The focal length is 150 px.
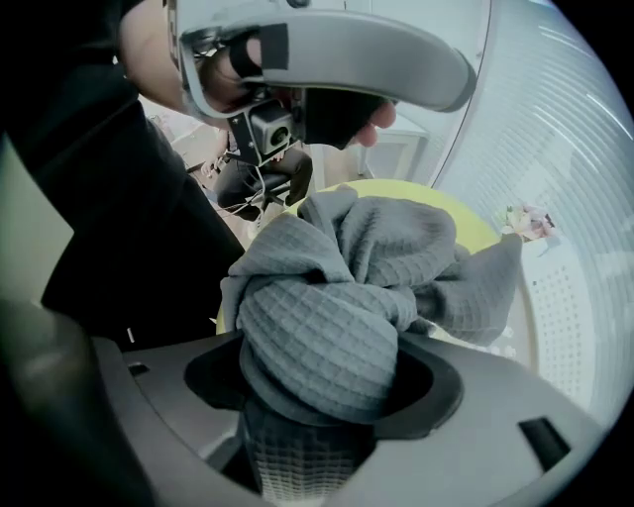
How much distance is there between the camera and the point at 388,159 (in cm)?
103.9

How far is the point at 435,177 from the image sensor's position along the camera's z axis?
1.907 ft

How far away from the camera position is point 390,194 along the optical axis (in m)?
0.40

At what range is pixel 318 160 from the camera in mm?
679

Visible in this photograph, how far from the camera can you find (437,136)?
482 millimetres
